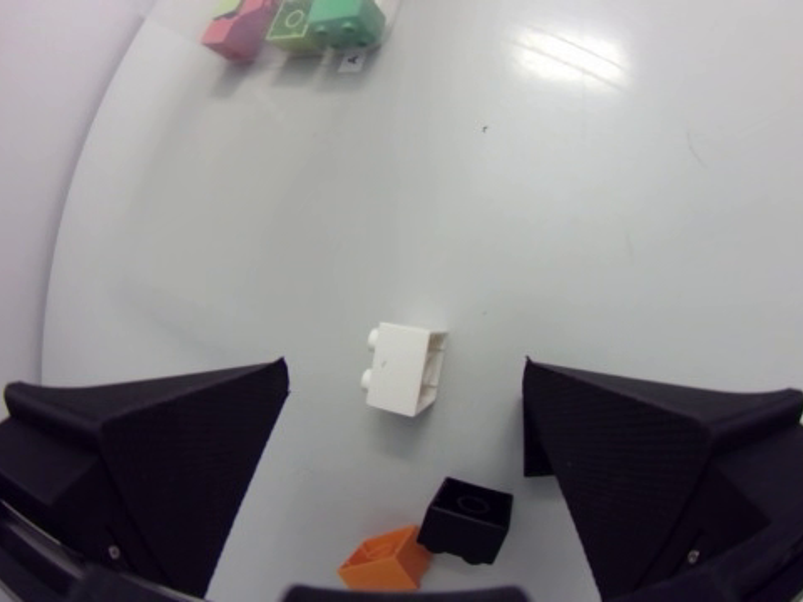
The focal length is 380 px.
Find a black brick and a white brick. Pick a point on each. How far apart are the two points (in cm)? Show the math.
Black brick: pixel (467, 514), depth ≈ 11.8 cm
White brick: pixel (402, 368), depth ≈ 13.1 cm
Gap across the image ≈ 6.0 cm
Depth gap = 13.1 - 11.8 = 1.3 cm
Distance = √(gap across the image² + depth gap²) = √(6.0² + 1.3²) = 6.1 cm
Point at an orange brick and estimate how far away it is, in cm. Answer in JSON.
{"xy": [385, 561], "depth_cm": 12.0}
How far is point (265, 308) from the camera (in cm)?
19.0
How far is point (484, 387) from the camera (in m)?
0.15
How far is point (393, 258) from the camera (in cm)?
17.1
